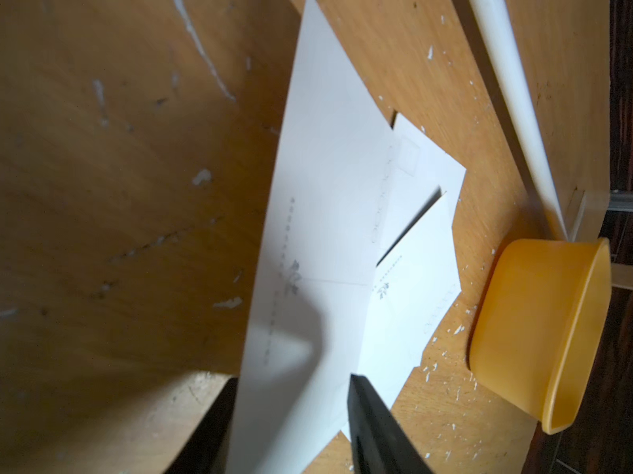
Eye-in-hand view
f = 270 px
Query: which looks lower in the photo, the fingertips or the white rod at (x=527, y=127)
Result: The fingertips
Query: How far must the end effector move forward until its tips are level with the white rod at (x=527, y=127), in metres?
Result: ~0.148 metres
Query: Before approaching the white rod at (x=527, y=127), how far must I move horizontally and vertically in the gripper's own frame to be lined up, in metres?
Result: Right 0.173 metres and up 0.069 metres
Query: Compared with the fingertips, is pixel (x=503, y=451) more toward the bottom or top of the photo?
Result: Bottom
